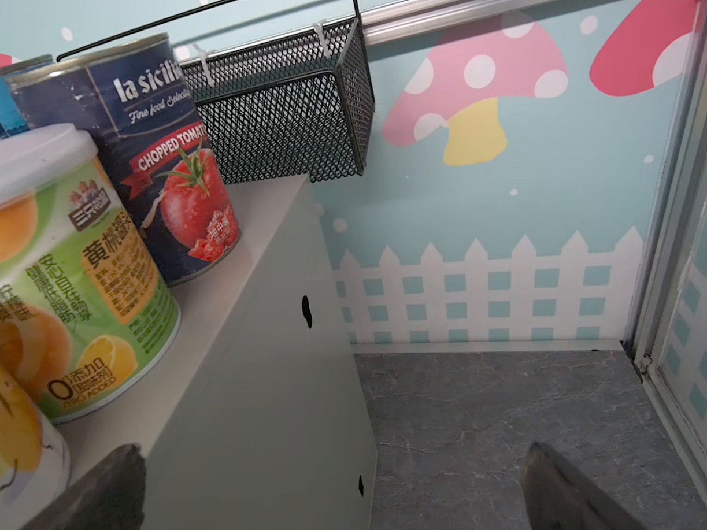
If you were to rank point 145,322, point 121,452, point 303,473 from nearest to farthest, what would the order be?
point 121,452 < point 145,322 < point 303,473

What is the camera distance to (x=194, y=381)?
6.03 inches

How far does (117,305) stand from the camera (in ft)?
0.469

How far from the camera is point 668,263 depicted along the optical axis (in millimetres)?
475

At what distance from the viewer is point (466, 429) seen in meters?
0.496

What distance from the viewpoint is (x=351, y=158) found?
312mm

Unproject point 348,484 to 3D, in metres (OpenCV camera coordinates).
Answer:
(-0.006, 0.184, 0.355)

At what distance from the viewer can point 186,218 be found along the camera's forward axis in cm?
19.6

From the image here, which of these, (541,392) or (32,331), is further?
(541,392)

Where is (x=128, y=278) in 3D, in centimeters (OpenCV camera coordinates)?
(-8.9, 0.5, 14.8)

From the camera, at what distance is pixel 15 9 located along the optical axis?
455 millimetres

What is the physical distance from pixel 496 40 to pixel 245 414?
409 millimetres

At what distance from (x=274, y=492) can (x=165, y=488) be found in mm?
93

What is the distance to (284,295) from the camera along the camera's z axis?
241mm

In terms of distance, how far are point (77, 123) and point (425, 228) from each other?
1.417 ft

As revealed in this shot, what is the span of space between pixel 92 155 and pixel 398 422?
46.8 centimetres

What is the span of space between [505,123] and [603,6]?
12.6cm

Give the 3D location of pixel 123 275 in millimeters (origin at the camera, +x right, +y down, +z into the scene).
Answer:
(-90, 4, 146)

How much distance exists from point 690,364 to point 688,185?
0.675 feet

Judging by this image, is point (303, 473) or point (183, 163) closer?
point (183, 163)

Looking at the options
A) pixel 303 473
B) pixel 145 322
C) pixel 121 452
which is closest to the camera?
pixel 121 452

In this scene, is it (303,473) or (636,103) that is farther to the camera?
(636,103)

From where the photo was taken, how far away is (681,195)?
1.418 ft
